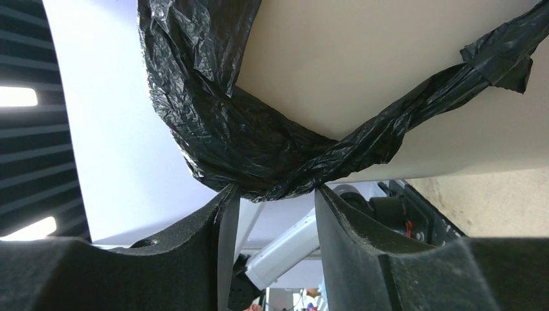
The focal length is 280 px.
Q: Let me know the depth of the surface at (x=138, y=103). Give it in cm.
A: Maybe 75.7cm.
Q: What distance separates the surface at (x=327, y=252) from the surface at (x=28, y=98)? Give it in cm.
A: Roughly 353.2cm in a straight line.
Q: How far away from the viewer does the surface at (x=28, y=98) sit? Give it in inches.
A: About 103.4in from the camera.
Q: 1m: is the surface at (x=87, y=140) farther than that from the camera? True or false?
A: false
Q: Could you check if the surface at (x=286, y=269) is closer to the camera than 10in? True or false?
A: false
